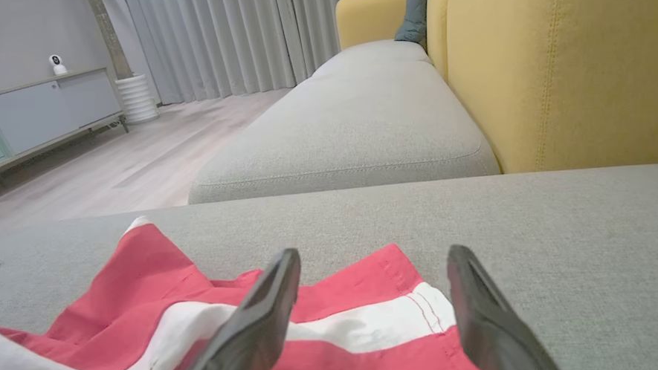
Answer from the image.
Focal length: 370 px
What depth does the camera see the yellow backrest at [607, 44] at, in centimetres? 42.1 cm
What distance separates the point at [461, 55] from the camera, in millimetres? 1067 mm
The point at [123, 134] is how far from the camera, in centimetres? 309.0 cm
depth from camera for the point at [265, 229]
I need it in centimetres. 36.0 cm
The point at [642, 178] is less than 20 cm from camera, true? No
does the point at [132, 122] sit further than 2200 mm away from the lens Yes
